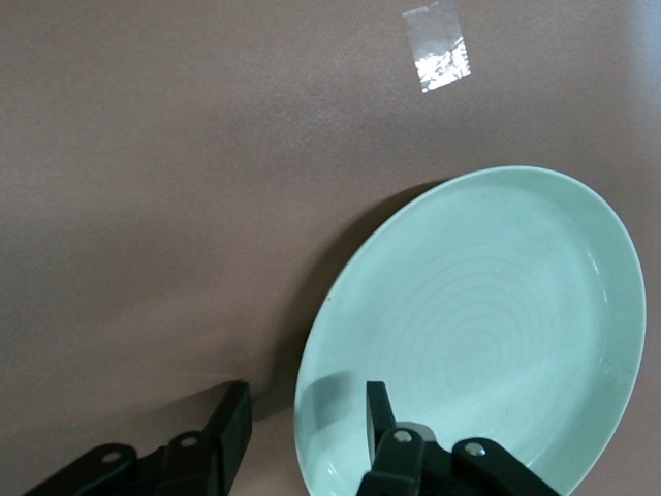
distance from camera to the spot at pixel (335, 246)? Use inches.
Answer: 6.1
Which of the plate seen at (485, 331) or the spot at pixel (183, 338) is the shorter distance from the camera?
Answer: spot at pixel (183, 338)
Measure the plate seen at (485, 331) to the spot at pixel (427, 35), straight line. Use inches.
Answer: 5.0
I want to know how far the spot at pixel (465, 140) is from the spot at pixel (229, 50). Use inches.
Answer: 3.8
Which is at a greater distance from the camera, the spot at pixel (24, 324) or the spot at pixel (465, 140)?
Answer: spot at pixel (465, 140)
How far from the camera would you say the spot at pixel (147, 233) is? Use inches.
Answer: 5.2
Give me the depth of the spot at pixel (427, 35). Use inches.
Answer: 5.9
